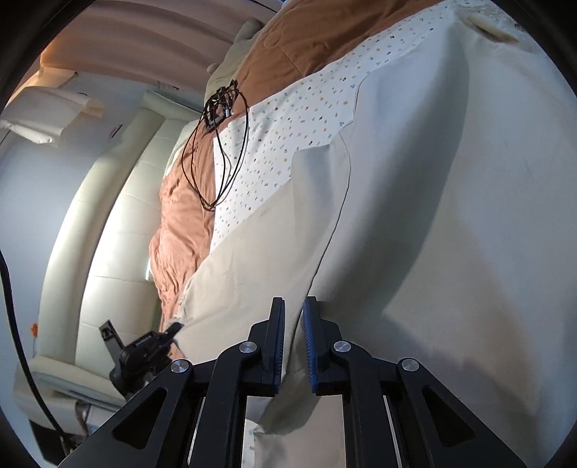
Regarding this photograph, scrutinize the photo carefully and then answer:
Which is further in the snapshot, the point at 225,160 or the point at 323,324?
the point at 225,160

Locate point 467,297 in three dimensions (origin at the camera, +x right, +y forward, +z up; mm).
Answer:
(87, 83, -25)

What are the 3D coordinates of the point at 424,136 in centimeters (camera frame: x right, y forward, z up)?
(8.9, 11.6, 7.4)

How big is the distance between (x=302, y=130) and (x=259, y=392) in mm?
334

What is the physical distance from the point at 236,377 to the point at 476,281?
0.115 meters

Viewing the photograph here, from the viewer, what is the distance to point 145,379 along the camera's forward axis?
0.741 ft

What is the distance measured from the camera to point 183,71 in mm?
912

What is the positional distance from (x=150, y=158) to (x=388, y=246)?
126.7cm

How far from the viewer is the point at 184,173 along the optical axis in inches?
24.69

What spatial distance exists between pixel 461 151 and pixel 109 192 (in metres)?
1.254

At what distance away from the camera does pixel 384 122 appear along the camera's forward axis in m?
0.142

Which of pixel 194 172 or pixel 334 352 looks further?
pixel 194 172

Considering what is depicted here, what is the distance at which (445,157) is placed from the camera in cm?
10.9

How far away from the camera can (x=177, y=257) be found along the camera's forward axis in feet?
1.967

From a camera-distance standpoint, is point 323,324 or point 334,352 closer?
point 334,352

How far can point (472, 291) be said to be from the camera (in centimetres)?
8.2

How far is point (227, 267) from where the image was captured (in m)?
0.338

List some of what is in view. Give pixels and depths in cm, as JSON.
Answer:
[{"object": "cream padded headboard", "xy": [118, 223], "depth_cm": 78.7}]
